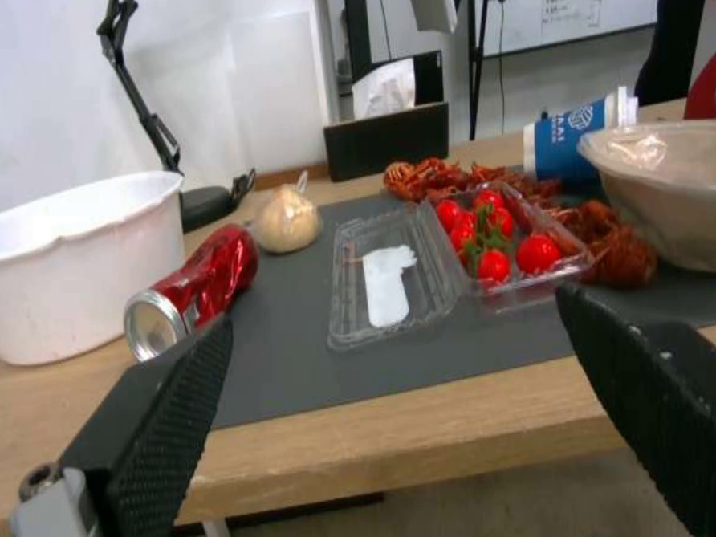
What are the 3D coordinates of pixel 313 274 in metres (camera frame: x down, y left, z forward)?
(0.005, 0.048, 0.426)

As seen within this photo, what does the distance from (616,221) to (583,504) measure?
0.978 metres

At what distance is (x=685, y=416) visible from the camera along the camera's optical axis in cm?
7.3

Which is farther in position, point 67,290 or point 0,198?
point 0,198

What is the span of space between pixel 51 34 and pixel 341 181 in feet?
1.992

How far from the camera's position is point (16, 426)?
12.04 inches

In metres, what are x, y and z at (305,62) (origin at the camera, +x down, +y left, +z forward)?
(-0.291, 0.099, 0.739)

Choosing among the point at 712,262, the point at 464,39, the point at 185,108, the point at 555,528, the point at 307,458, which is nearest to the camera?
the point at 307,458

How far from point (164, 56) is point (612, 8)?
2.712 meters

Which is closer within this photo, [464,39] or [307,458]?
[307,458]

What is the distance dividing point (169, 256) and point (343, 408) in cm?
26.6

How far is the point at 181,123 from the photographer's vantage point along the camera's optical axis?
0.809m

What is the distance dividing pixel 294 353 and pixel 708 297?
1.030 feet

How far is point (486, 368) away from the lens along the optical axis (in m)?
0.261

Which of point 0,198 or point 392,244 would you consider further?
point 0,198

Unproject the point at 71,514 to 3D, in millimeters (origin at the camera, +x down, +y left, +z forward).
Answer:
(28, 44, 58)

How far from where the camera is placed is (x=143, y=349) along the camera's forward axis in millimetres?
314

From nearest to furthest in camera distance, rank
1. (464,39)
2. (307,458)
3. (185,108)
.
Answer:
(307,458)
(185,108)
(464,39)

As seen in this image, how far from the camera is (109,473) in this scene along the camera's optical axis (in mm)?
65

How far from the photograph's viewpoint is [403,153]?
2.385ft

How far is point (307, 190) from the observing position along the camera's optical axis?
28.63 inches

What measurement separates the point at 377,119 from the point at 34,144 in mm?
723

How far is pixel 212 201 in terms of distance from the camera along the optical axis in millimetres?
677
